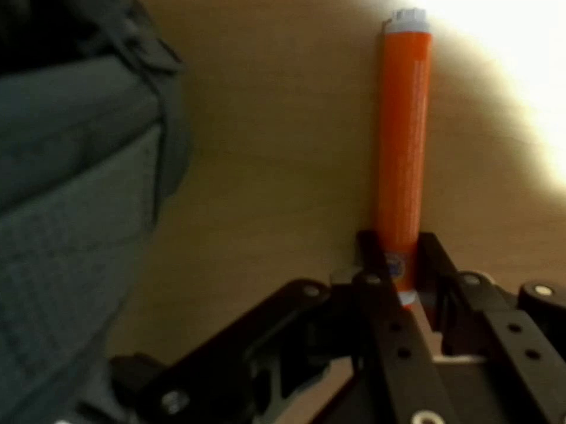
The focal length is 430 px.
* **the surface at x=309, y=121 distance from viewpoint:** 0.159 m.
* **more distant of the surface at x=282, y=399 / the surface at x=325, y=90:** The surface at x=325, y=90.
* **deeper object, the surface at x=281, y=300 vs the surface at x=483, y=206:** The surface at x=483, y=206.
* **camera range to the surface at x=164, y=349:** 0.182 m.
